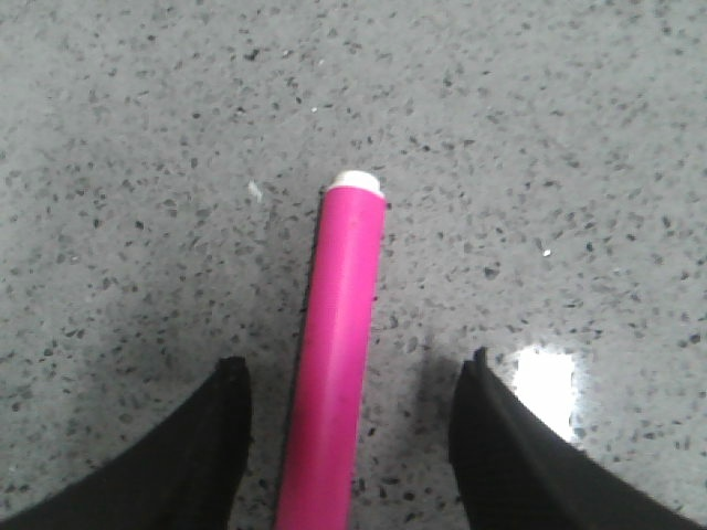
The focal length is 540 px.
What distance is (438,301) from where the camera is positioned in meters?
0.14

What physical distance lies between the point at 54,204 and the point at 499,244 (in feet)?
0.40

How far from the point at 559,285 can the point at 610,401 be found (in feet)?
0.10

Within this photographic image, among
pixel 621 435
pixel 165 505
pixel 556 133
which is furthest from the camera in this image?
pixel 556 133

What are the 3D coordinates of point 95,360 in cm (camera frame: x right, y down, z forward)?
(-6.5, 3.0, 13.9)

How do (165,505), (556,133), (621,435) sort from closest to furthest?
(165,505)
(621,435)
(556,133)

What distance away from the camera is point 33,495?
0.428 ft

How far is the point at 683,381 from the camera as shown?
0.428ft

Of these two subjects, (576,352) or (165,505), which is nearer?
(165,505)

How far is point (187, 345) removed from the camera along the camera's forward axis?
0.14 metres

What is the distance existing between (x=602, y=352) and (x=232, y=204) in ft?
0.33

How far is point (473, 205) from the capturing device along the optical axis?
5.72 inches

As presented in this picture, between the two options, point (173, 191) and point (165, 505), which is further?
point (173, 191)

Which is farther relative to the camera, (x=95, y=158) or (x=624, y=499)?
(x=95, y=158)

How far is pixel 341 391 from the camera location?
0.405 ft

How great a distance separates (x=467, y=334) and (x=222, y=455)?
0.07 metres

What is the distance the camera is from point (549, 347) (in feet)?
0.44

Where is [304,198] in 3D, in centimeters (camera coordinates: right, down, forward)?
(-1.4, -1.2, 14.9)

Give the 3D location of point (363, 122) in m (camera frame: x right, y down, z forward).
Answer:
(0.003, -0.034, 0.154)

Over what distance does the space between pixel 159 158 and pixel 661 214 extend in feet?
0.44

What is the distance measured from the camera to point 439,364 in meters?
0.14

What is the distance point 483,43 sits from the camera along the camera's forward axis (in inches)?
6.25

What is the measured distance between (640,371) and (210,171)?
0.12 m
